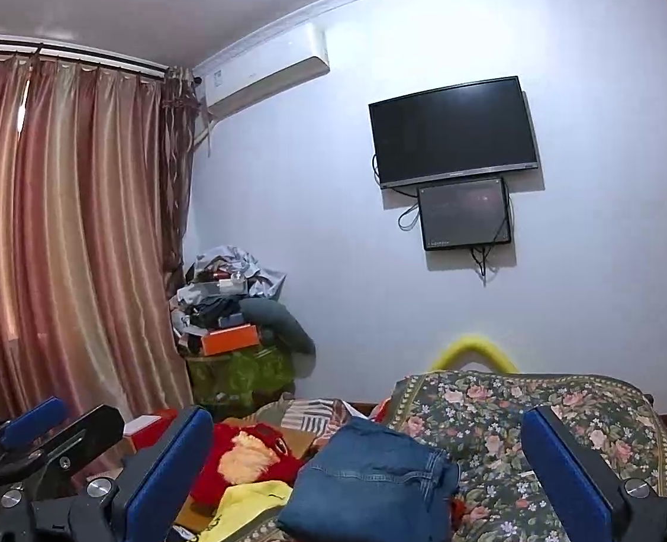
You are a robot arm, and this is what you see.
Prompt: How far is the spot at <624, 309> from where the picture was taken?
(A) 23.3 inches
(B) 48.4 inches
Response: B

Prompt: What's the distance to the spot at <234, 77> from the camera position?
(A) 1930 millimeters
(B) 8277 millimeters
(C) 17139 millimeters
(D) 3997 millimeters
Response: A

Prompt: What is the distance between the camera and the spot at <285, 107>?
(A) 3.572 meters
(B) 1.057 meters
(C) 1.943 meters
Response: C

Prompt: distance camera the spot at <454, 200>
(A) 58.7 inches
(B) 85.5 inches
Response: A

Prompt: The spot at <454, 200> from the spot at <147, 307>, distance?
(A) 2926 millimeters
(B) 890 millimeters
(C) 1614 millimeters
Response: C

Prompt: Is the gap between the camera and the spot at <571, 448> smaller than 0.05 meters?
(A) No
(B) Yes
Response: A

